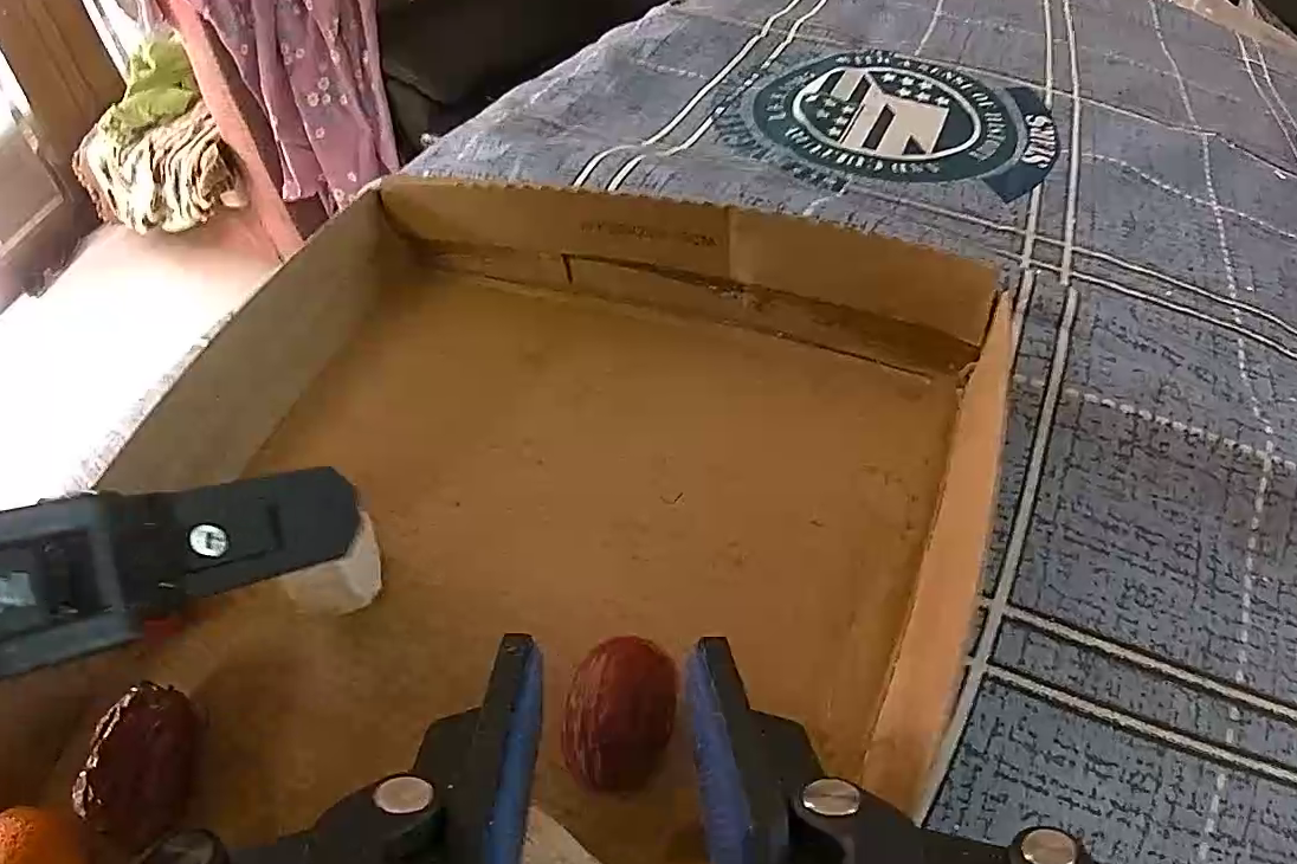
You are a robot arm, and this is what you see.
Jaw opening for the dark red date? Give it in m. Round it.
0.02 meters.
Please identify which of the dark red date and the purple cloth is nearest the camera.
The dark red date.
